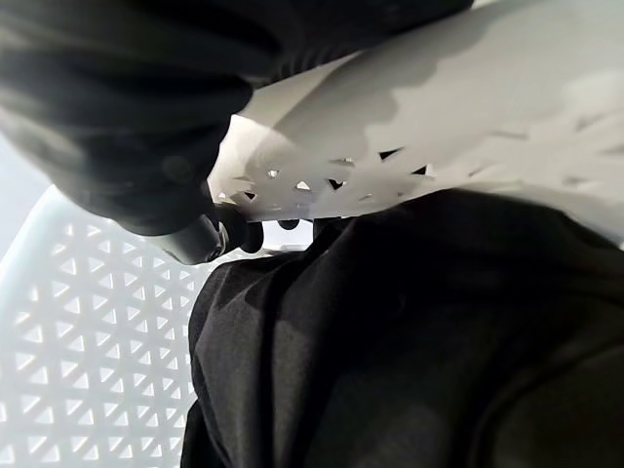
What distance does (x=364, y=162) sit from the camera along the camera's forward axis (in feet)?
0.268

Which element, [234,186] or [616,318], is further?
[234,186]

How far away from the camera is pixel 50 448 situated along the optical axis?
12.5cm

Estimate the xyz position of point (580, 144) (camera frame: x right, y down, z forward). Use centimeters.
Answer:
(5.9, -2.2, 6.4)

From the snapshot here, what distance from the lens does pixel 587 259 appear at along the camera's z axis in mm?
79

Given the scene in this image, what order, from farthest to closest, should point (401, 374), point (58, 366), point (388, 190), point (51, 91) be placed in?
point (58, 366)
point (388, 190)
point (401, 374)
point (51, 91)

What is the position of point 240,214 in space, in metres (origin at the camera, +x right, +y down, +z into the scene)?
(-0.021, -0.013, 0.112)

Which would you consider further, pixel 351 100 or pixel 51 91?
pixel 351 100

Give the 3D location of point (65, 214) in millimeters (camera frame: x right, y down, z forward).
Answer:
(-95, -14, 126)

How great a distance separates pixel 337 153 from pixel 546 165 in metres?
0.049

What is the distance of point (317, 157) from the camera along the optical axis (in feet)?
0.273

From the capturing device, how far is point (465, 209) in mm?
87

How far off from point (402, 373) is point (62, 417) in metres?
0.144

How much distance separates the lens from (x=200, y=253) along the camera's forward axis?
3.48 inches

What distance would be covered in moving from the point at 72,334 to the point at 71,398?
0.027 metres

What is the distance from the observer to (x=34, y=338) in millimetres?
119

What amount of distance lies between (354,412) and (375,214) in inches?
2.21

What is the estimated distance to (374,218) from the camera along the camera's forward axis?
93 mm

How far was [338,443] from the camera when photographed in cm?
6.1

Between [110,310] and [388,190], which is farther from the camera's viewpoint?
[110,310]

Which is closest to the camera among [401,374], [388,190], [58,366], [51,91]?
[51,91]

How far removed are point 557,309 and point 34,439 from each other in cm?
18.1

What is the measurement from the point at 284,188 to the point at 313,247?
0.075ft
